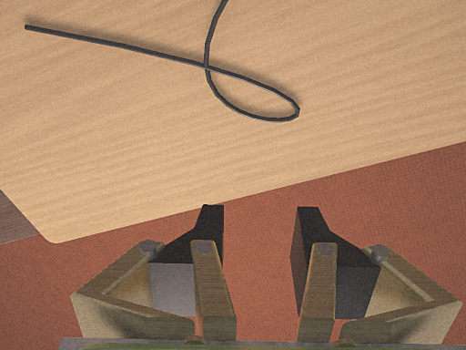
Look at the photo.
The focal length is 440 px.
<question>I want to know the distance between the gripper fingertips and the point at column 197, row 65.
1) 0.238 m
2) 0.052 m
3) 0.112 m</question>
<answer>1</answer>
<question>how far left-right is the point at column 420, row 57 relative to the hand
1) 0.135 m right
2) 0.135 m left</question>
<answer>1</answer>
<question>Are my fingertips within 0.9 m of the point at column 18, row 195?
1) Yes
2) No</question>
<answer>1</answer>
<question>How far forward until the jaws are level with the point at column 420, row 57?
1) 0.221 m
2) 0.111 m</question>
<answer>1</answer>
